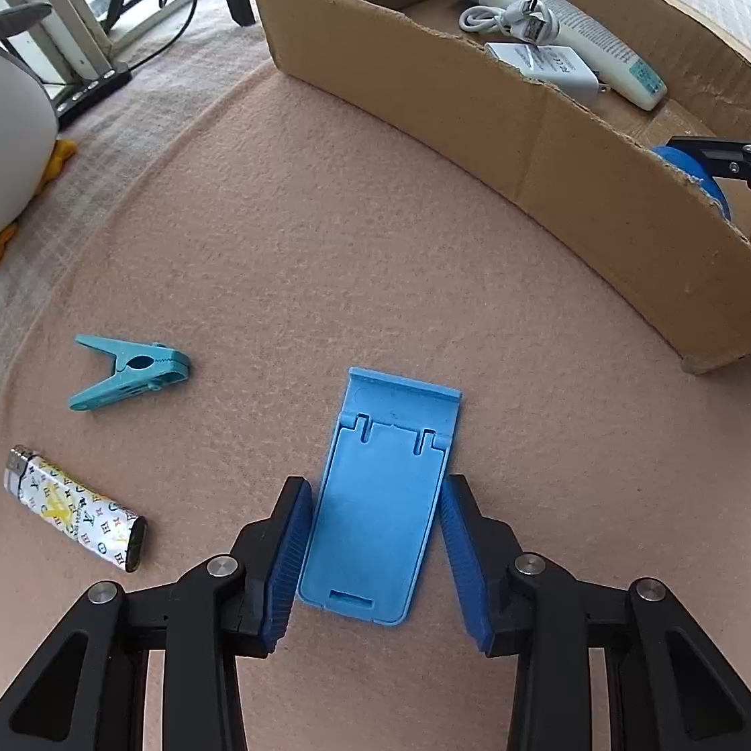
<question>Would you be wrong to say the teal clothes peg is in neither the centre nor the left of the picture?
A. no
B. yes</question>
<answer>B</answer>
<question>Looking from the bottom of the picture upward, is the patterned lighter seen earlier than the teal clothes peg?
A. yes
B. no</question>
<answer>A</answer>
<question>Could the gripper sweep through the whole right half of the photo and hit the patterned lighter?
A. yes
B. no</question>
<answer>B</answer>
